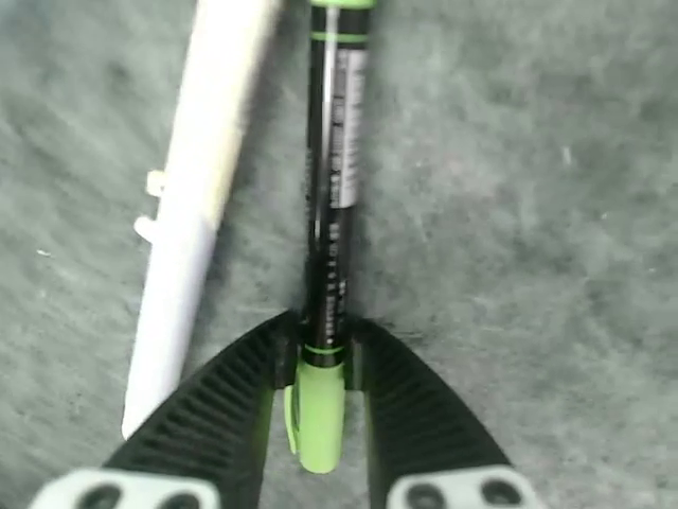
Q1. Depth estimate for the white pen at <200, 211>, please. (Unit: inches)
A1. 4.0 in from the camera.

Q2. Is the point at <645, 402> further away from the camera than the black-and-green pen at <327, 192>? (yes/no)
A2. Yes.

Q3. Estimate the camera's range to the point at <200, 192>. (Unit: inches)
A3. The depth is 3.9 in.

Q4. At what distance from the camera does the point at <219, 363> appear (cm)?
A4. 10.5 cm from the camera.

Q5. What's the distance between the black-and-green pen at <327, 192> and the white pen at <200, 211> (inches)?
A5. ~1.1 in

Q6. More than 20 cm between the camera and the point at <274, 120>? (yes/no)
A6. No.

